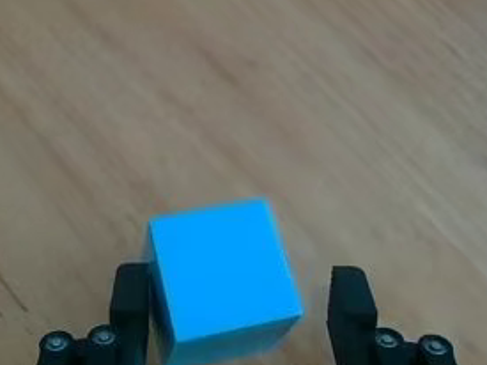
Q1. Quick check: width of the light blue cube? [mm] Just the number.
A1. 31

